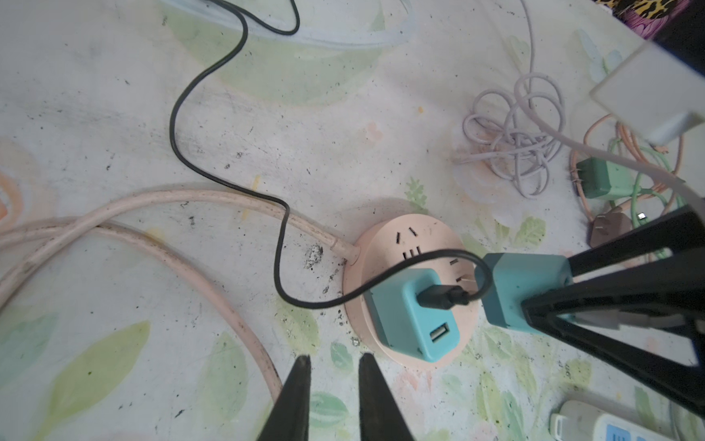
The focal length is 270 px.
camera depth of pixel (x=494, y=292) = 17.4 cm
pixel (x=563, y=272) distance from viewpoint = 15.5 cm
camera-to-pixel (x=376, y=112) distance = 24.4 cm
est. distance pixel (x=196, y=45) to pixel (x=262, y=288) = 17.0 cm
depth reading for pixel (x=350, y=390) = 19.1 cm
